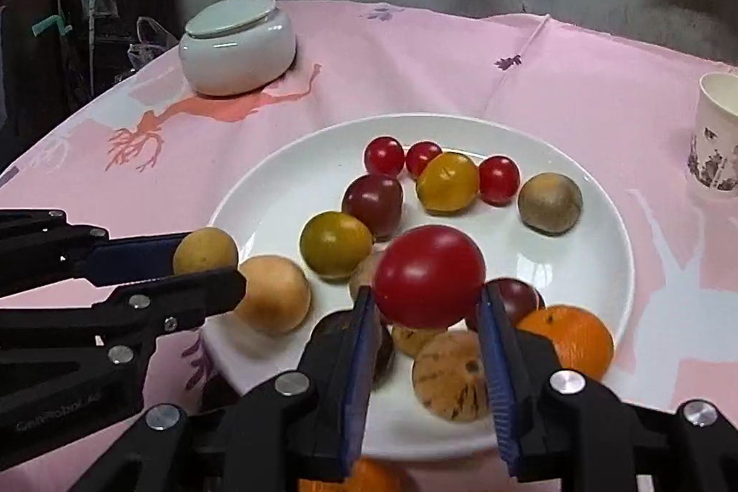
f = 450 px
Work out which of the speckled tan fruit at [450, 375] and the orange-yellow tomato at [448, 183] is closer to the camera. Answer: The speckled tan fruit
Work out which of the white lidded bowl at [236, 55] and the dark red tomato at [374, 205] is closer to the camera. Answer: The dark red tomato
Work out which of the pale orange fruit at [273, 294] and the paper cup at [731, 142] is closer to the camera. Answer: The pale orange fruit
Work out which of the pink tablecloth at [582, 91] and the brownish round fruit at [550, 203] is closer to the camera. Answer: The brownish round fruit
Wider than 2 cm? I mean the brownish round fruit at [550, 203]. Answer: Yes
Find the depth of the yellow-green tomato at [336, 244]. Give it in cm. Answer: 24.1 cm
